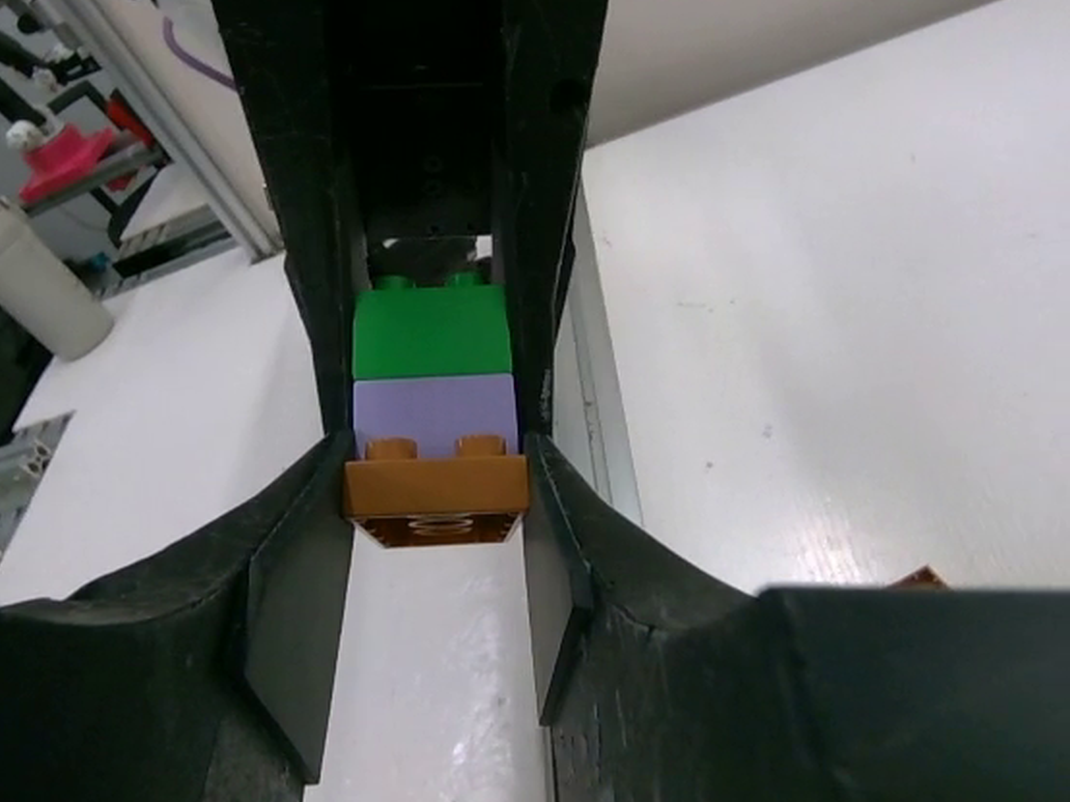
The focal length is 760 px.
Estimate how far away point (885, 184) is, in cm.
55.2
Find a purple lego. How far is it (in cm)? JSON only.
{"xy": [433, 410], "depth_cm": 14.7}
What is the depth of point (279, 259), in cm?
85.8
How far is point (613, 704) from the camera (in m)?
0.052
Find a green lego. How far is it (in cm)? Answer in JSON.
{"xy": [410, 329], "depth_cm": 15.4}
